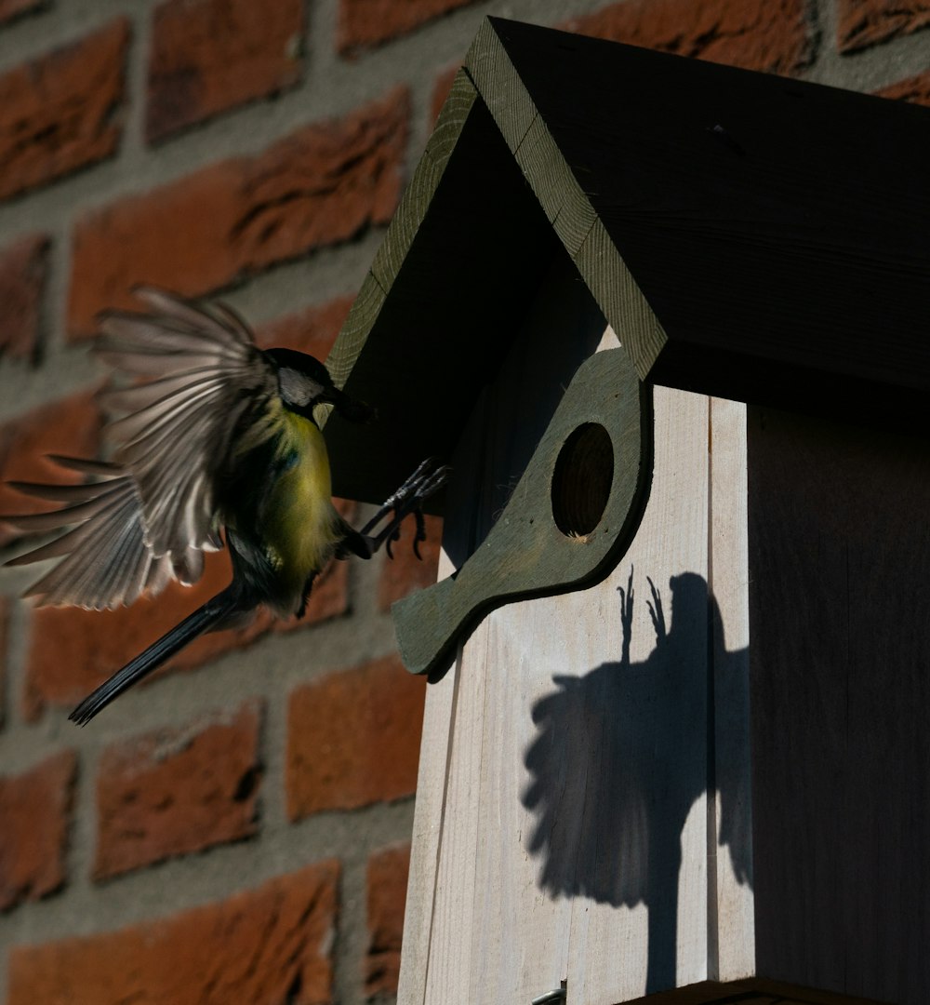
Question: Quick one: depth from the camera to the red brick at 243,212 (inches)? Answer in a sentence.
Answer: The red brick at 243,212 lies at roughly 68.7 inches from the camera.

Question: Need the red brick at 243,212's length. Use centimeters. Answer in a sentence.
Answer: The actual length of the red brick at 243,212 is close to 19.5 centimeters.

